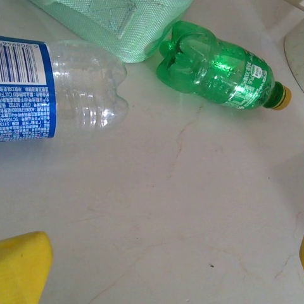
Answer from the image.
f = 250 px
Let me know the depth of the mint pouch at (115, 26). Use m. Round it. about 0.20 m
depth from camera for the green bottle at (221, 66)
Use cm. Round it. about 22 cm
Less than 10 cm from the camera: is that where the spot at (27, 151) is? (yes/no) no
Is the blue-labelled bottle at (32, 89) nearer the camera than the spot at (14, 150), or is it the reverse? the blue-labelled bottle at (32, 89)
